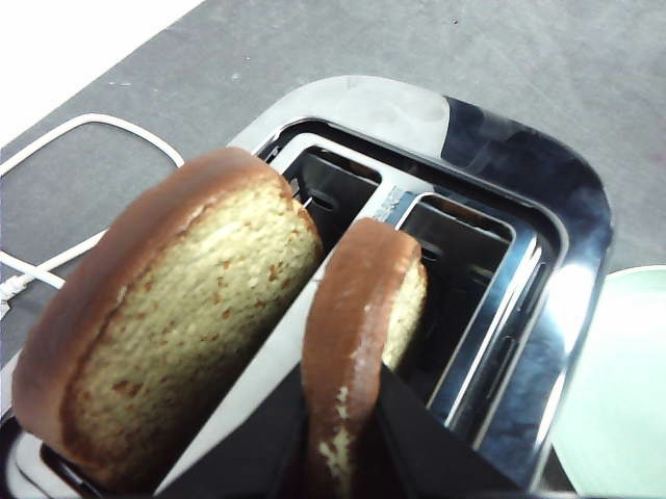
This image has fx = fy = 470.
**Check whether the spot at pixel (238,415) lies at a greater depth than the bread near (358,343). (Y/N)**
Y

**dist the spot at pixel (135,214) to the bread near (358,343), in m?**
~0.074 m

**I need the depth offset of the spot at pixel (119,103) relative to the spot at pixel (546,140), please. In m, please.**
~0.312 m

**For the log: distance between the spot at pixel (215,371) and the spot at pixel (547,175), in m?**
~0.141 m

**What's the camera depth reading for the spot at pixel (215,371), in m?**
~0.162 m

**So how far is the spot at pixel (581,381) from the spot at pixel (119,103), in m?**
~0.498 m

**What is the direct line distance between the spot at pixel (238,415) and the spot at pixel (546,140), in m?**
~0.154 m

